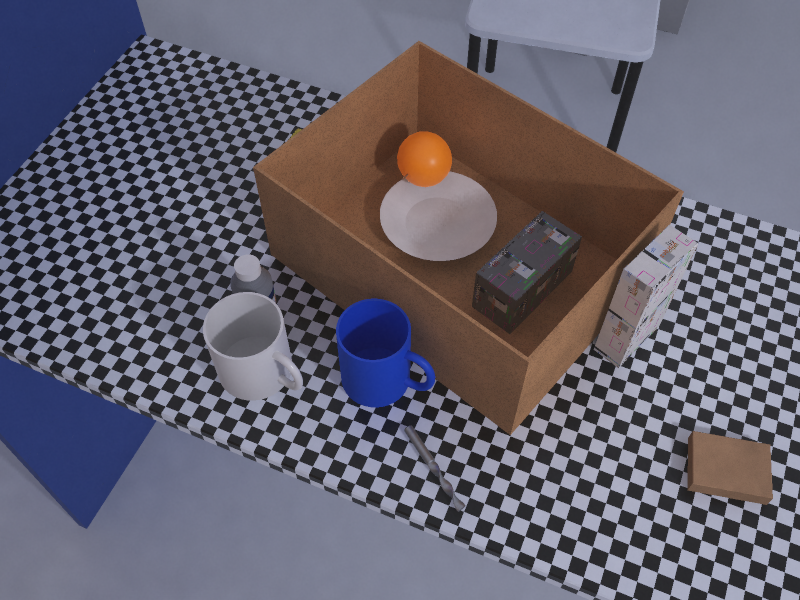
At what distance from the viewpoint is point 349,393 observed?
1009mm

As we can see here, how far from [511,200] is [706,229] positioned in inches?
10.55

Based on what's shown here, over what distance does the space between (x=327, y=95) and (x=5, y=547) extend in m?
1.170

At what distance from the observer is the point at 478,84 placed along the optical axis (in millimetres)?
1092

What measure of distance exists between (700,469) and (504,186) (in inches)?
18.39

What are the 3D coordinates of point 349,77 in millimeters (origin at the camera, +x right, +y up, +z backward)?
(-151, 667, -2549)

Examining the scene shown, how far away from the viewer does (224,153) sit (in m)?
1.241

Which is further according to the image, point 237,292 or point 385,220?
point 385,220

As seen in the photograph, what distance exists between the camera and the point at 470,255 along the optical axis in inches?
44.61

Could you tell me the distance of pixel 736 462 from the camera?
94.9 centimetres

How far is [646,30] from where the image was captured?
196.5cm

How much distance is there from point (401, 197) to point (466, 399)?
316 mm

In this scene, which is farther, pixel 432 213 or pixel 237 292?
pixel 432 213

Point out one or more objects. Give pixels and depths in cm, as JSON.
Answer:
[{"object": "box", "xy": [525, 271], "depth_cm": 102.5}]

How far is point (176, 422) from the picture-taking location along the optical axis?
1.006 m

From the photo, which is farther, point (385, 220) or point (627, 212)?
point (385, 220)

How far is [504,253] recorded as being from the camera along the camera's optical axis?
1040 millimetres

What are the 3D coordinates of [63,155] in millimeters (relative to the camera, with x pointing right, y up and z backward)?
(-490, 211, -1238)
